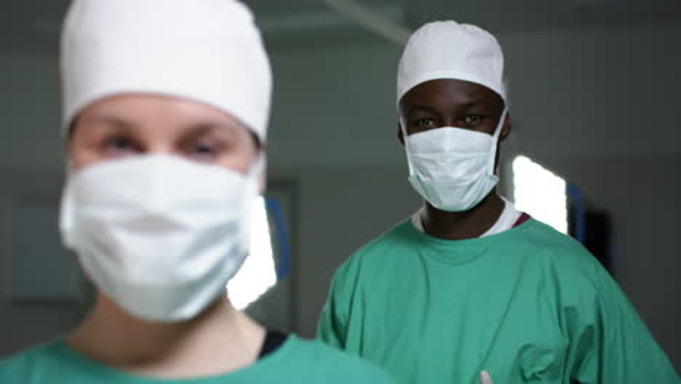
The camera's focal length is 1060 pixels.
The physical width of the white face mask at (159, 232) comes out to 0.17 m.
The picture puts the white surgical cap at (451, 57) at a depth of 1.51 m.
The white surgical cap at (451, 57) and the white face mask at (159, 232) are 0.69 m apart.
